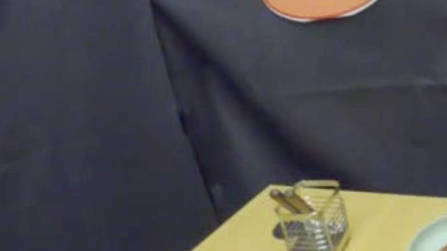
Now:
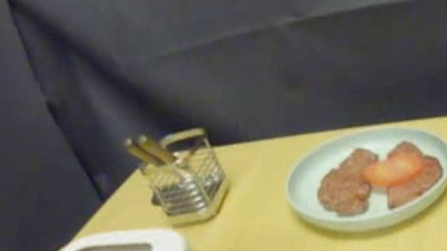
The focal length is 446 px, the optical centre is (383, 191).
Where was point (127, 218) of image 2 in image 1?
[250, 247]
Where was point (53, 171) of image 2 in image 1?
[175, 179]
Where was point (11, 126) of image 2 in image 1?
[135, 129]
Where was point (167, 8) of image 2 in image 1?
[310, 47]
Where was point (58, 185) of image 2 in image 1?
[171, 191]
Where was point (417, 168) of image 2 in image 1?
out of view
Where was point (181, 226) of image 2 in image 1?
out of view
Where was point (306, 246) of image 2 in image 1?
out of view
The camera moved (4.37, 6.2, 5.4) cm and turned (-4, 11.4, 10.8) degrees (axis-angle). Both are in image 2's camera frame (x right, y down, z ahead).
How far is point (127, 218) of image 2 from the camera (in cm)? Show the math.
Same point in image 1: (250, 247)
Lens distortion: too large to triangulate
Estimated depth ≈ 57.0 cm
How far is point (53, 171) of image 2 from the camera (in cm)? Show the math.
Same point in image 1: (175, 179)
Lens distortion: too large to triangulate
Estimated depth ≈ 75.7 cm
